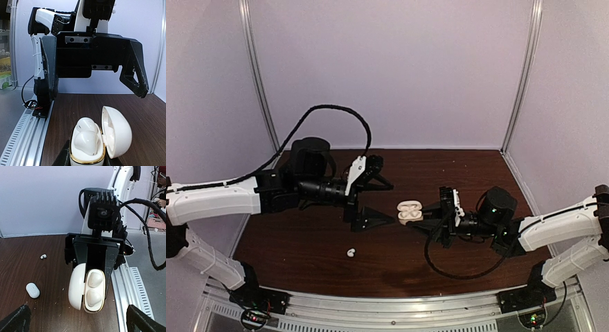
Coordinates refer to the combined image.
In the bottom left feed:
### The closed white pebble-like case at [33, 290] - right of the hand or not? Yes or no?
No

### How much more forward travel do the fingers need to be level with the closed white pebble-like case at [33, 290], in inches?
About 8.9 in

